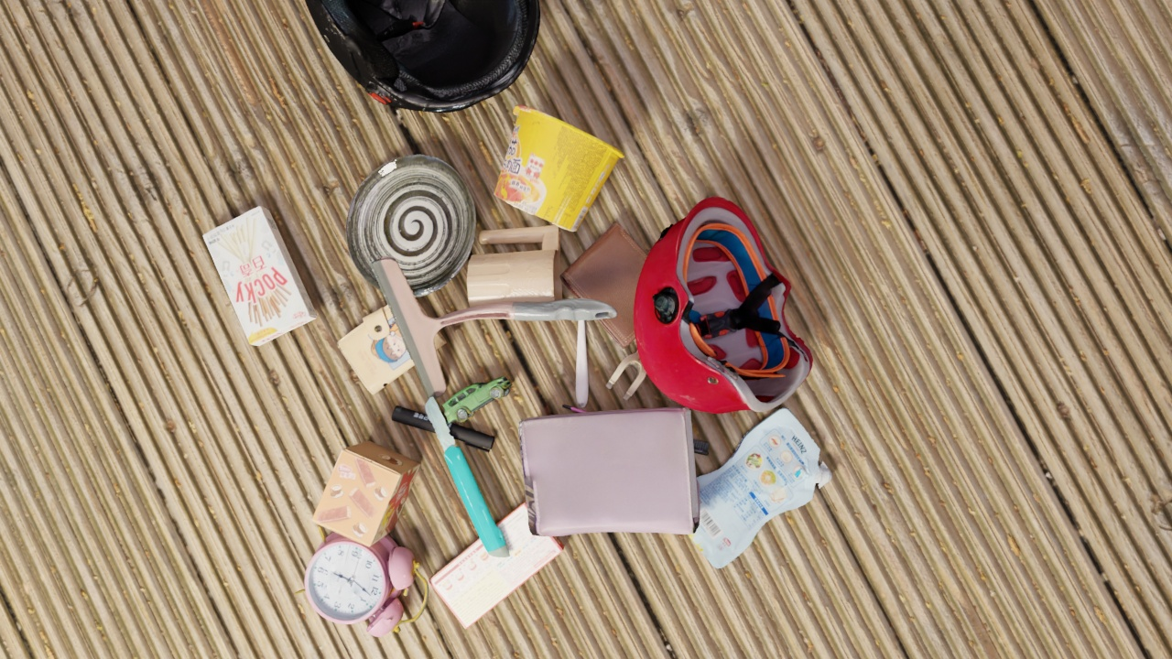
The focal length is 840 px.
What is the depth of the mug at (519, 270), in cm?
102.3
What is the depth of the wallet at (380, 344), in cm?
105.6
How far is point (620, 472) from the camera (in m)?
0.935
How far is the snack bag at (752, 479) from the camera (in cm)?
101.0
